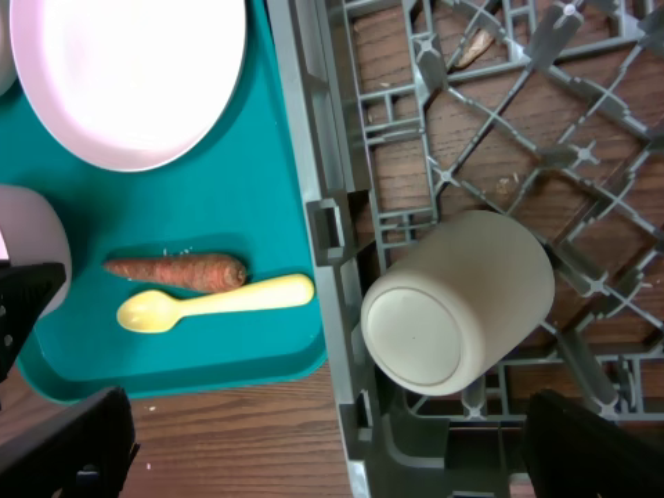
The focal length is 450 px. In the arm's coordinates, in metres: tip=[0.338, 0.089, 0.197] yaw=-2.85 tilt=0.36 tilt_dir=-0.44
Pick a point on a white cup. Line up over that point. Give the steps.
White cup: pixel (458, 302)
Spot straight below the gripper: (389, 290)
Offset right in the image ≈ 0.027 m
Offset up in the image ≈ 0.000 m
Image right, in the arm's axes = (cos(yaw), sin(yaw)) = (cos(-2.85), sin(-2.85)) = (-0.958, -0.287)
Image up, in the arm's axes = (-sin(yaw), cos(yaw)) = (0.287, -0.958)
Move = offset right * image right + offset up * image up = 0.027 * (-0.958, -0.287) + 0.000 * (0.287, -0.958) = (-0.026, -0.008) m
Goal = tip + move = (0.338, 0.089) + (-0.026, -0.008) = (0.312, 0.081) m
Distance to move = sqrt((-0.026)^2 + (-0.008)^2) = 0.027 m
Lined up already (within 0.02 m)? 0.027 >= 0.02, so no
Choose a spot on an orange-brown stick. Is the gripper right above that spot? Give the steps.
Orange-brown stick: pixel (209, 274)
Spot straight below the gripper: (389, 290)
Offset right in the image ≈ -0.134 m
Offset up in the image ≈ -0.025 m, after correcting for the viewing angle (in raw pixels, the point is above the landing spot)
Image right, in the arm's axes = (cos(yaw), sin(yaw)) = (cos(-2.85), sin(-2.85)) = (-0.958, -0.287)
Image up, in the arm's axes = (-sin(yaw), cos(yaw)) = (0.287, -0.958)
Move = offset right * image right + offset up * image up = -0.134 * (-0.958, -0.287) + (-0.025) * (0.287, -0.958) = (0.121, 0.062) m
Goal = tip + move = (0.338, 0.089) + (0.121, 0.062) = (0.459, 0.151) m
Distance to move = sqrt(0.121^2 + 0.062^2) = 0.136 m
Lined up (within 0.02 m)? 0.136 >= 0.02, so no
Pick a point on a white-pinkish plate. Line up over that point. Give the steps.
White-pinkish plate: pixel (129, 62)
Spot straight below the gripper: (389, 290)
Offset right in the image ≈ -0.205 m
Offset up in the image ≈ 0.120 m
Image right, in the arm's axes = (cos(yaw), sin(yaw)) = (cos(-2.85), sin(-2.85)) = (-0.958, -0.287)
Image up, in the arm's axes = (-sin(yaw), cos(yaw)) = (0.287, -0.958)
Move = offset right * image right + offset up * image up = -0.205 * (-0.958, -0.287) + 0.120 * (0.287, -0.958) = (0.231, -0.056) m
Goal = tip + move = (0.338, 0.089) + (0.231, -0.056) = (0.569, 0.033) m
Distance to move = sqrt(0.231^2 + (-0.056)^2) = 0.238 m
Lined up already (within 0.02 m)? 0.238 >= 0.02, so no
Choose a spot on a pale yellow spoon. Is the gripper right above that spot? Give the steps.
Pale yellow spoon: pixel (151, 311)
Spot straight below the gripper: (389, 290)
Offset right in the image ≈ -0.192 m
Offset up in the image ≈ -0.061 m
Image right, in the arm's axes = (cos(yaw), sin(yaw)) = (cos(-2.85), sin(-2.85)) = (-0.958, -0.287)
Image up, in the arm's axes = (-sin(yaw), cos(yaw)) = (0.287, -0.958)
Move = offset right * image right + offset up * image up = -0.192 * (-0.958, -0.287) + (-0.061) * (0.287, -0.958) = (0.166, 0.114) m
Goal = tip + move = (0.338, 0.089) + (0.166, 0.114) = (0.504, 0.203) m
Distance to move = sqrt(0.166^2 + 0.114^2) = 0.201 m
Lined up (within 0.02 m)? 0.201 >= 0.02, so no
